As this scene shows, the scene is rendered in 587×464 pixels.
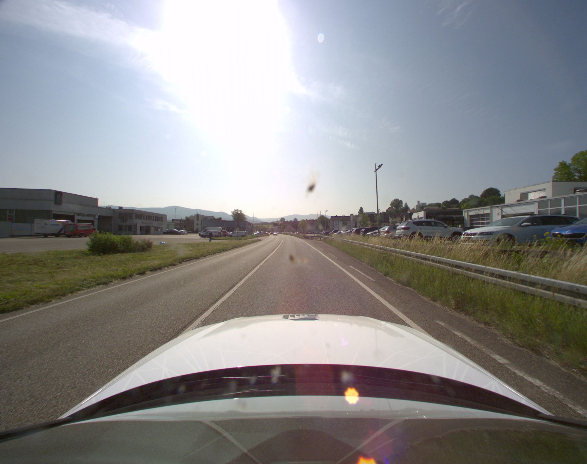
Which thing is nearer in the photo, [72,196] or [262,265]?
[262,265]

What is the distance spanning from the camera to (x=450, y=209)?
39964mm

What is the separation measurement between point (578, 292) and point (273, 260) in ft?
34.5

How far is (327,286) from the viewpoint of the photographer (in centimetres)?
617

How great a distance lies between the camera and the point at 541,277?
3.54m

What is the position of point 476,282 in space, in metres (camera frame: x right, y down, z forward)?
(3.82, 1.10, 4.69)

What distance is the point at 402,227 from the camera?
14.8 m

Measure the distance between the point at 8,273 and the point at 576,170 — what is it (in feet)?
297

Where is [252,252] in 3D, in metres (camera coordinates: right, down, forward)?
(-3.53, 1.71, 17.34)

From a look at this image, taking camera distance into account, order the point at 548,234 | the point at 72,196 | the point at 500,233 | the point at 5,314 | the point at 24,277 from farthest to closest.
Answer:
the point at 72,196 > the point at 500,233 > the point at 548,234 > the point at 24,277 > the point at 5,314

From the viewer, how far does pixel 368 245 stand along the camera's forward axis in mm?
11423

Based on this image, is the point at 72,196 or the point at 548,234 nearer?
the point at 548,234

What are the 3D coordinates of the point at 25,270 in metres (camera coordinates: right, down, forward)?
(-9.66, 1.38, 7.78)

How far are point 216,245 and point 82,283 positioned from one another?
619 inches

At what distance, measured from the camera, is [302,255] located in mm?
14612

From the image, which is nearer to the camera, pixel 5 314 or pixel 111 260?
pixel 5 314

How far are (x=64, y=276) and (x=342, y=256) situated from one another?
1233 cm

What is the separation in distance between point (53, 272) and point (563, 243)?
668 inches

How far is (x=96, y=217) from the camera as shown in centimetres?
5153

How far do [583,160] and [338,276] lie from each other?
81622mm

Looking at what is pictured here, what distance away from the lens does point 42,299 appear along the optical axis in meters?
5.19

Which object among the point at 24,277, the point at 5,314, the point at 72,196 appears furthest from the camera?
the point at 72,196

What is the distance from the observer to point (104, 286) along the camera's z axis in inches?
269
